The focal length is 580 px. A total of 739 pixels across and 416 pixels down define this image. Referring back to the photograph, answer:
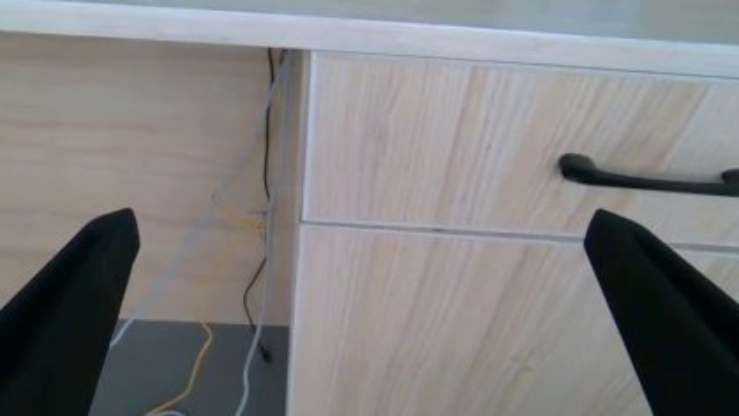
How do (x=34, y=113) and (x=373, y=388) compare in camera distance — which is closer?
(x=373, y=388)

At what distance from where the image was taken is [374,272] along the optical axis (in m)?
0.434

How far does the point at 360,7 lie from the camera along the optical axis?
1.046 ft

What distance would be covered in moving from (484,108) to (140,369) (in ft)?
3.174

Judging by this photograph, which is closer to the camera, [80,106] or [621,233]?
[621,233]

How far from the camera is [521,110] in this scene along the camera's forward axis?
34.8cm

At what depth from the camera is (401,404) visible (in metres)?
0.562

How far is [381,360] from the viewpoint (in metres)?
0.510

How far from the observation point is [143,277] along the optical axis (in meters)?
1.073

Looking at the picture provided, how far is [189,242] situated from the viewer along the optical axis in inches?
39.36

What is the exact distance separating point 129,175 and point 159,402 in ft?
1.456

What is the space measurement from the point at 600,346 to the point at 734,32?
0.273 meters

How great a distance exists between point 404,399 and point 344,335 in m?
0.118

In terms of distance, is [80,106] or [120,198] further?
[120,198]

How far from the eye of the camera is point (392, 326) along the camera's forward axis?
0.479 meters

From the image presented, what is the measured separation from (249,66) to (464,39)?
1.651ft

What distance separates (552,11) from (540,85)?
4.0cm

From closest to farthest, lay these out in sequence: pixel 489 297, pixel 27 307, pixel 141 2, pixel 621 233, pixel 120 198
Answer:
pixel 27 307, pixel 621 233, pixel 141 2, pixel 489 297, pixel 120 198

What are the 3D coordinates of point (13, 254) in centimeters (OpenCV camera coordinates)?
(-65.7, 8.5, 101.2)

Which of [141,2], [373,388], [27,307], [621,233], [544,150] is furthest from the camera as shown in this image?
[373,388]

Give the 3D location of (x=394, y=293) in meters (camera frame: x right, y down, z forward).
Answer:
(0.018, 0.068, 0.451)

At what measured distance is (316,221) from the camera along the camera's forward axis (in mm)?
397

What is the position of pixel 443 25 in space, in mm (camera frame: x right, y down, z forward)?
(37, -94, 314)
